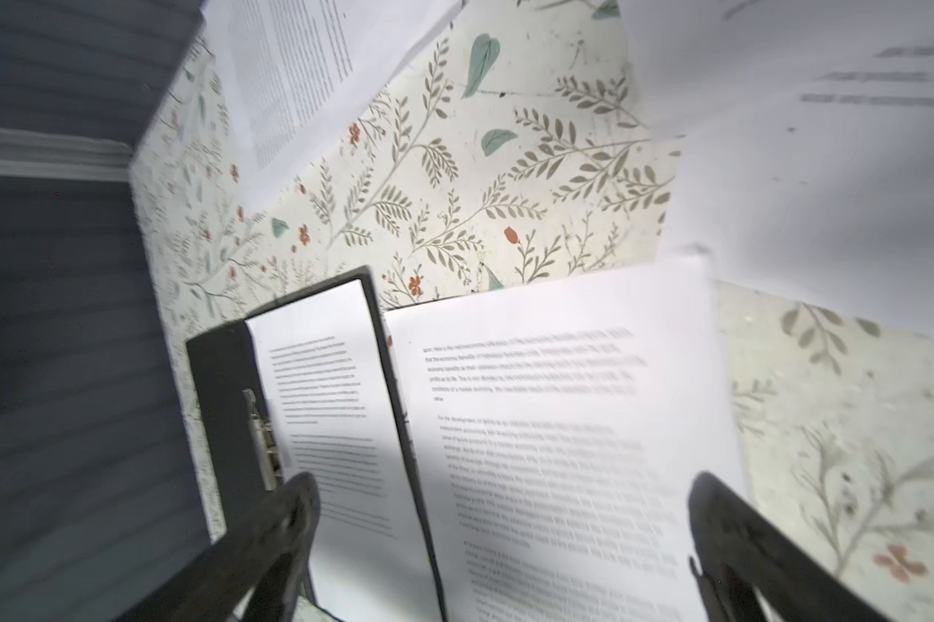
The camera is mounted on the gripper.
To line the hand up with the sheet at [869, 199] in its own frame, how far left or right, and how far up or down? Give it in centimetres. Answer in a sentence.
In the tool frame, pointing the fingers straight at the sheet at [869, 199] calls for a shift of 11.9 centimetres to the right and 5.6 centimetres up.
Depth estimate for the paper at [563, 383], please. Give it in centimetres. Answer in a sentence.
The camera depth at the paper at [563, 383] is 19.5 centimetres.
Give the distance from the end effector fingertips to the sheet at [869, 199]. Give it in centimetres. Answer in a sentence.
The gap from the gripper tips to the sheet at [869, 199] is around 14.3 centimetres.
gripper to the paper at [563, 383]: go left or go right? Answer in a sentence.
The side of the gripper that the paper at [563, 383] is on is the right.
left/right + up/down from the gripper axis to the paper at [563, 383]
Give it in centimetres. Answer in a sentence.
The alignment correction needed for the paper at [563, 383] in the tool frame is 3.2 centimetres to the right and 4.5 centimetres down.
